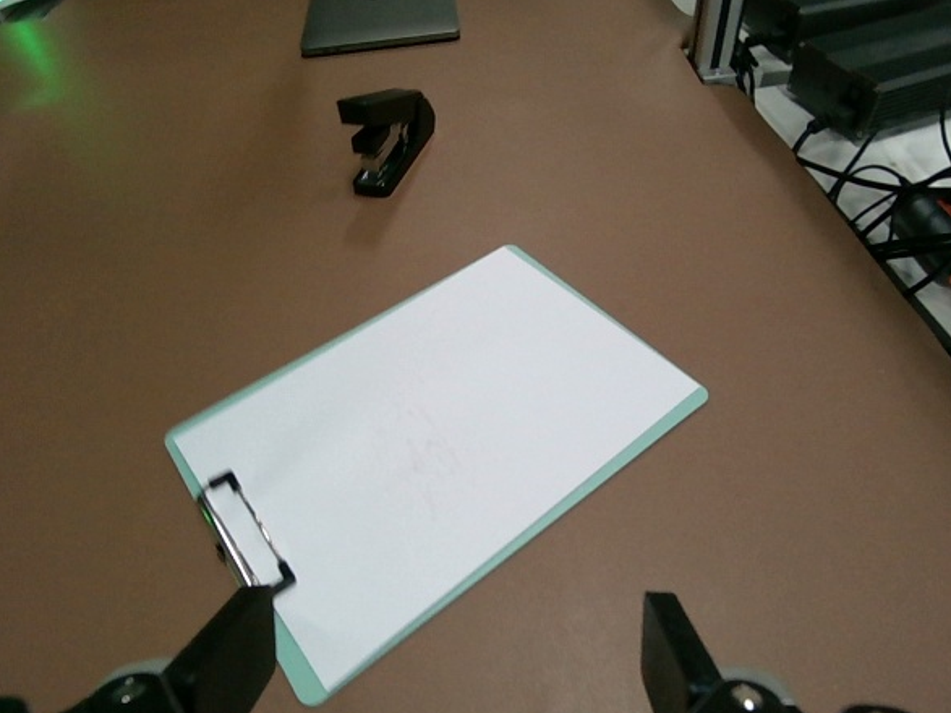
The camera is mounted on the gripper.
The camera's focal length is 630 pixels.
Prompt: gap between jaw tips and the clipboard at pixel (x=399, y=459)? Tell me briefly.
Response: 9.9 inches away.

